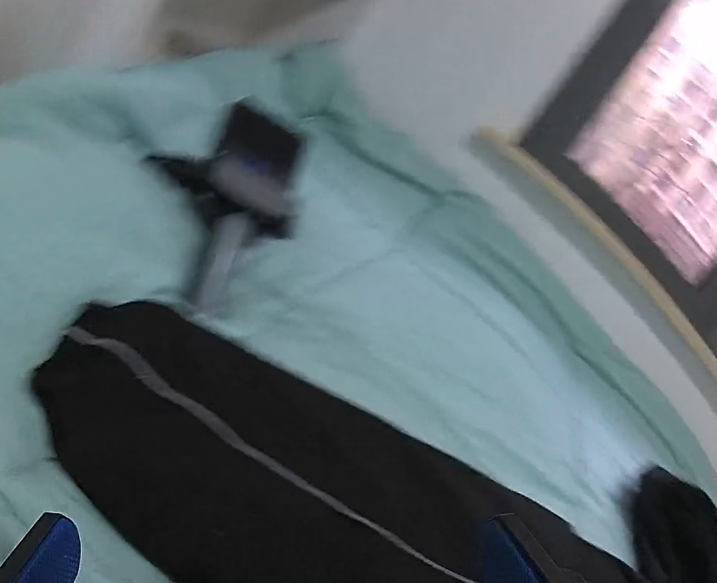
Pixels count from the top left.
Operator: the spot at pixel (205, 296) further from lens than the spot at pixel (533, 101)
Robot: no
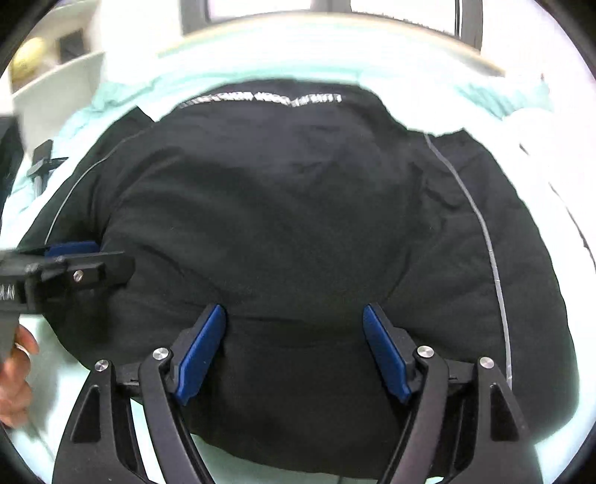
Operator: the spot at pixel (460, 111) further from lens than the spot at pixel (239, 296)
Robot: yes
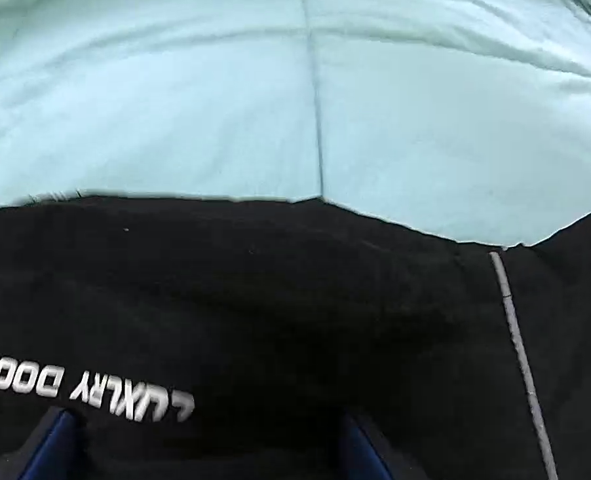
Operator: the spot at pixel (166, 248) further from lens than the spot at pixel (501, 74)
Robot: no
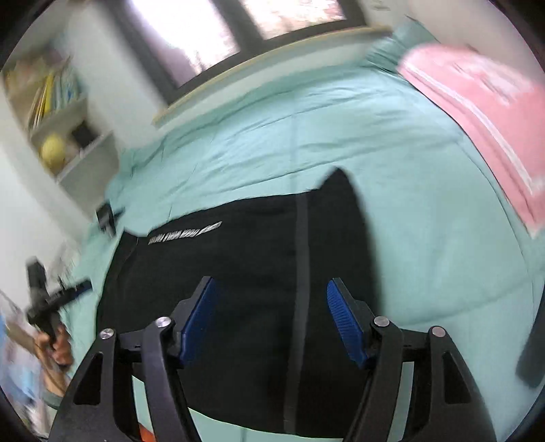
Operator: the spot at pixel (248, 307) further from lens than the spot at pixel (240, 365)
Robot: yes
